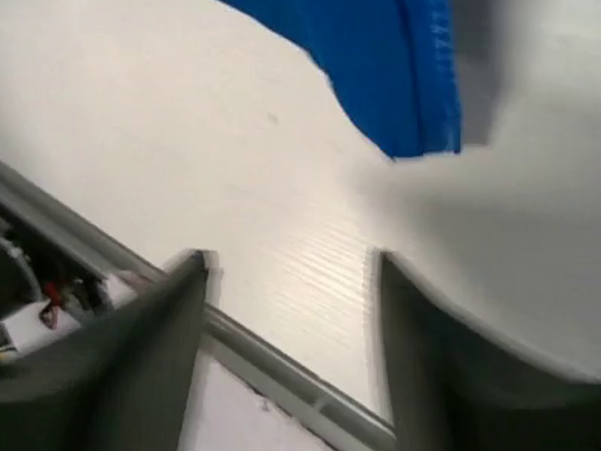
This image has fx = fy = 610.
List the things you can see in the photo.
blue fabric-like item, white surface with grey edge, gripper fingers, blurry clutter
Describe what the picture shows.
Two dark, blurred gripper fingers are over a white surface with a grey edge, with part of a blue fabric-like item at the top and some dark clutter beyond the edge at the lower left.
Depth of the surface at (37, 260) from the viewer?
20.4 in
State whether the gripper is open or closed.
open
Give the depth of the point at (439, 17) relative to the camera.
5.1 in
